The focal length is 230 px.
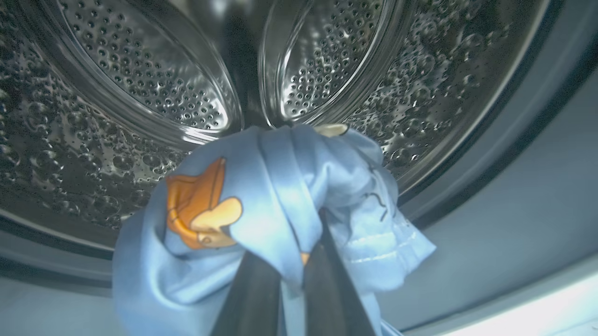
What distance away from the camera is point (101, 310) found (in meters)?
0.16

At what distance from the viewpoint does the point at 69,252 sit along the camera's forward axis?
6.52 inches

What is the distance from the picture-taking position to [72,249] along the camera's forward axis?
168 mm

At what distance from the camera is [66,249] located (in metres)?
0.17

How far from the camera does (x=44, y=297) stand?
14.0 centimetres

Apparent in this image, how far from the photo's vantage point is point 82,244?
175 millimetres
